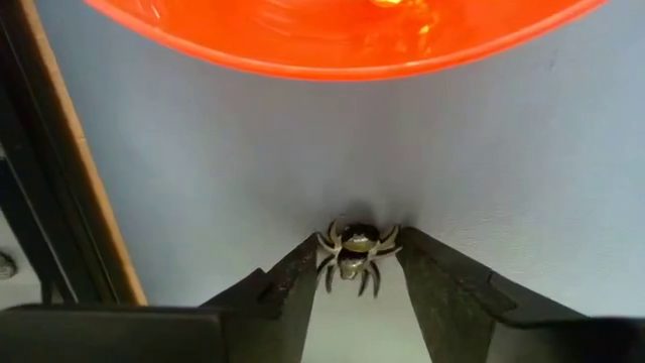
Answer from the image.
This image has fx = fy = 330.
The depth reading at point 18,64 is 8.4cm.
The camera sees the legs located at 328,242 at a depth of 10.4cm.
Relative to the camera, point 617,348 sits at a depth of 3.6cm.
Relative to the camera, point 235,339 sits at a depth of 3.7cm.
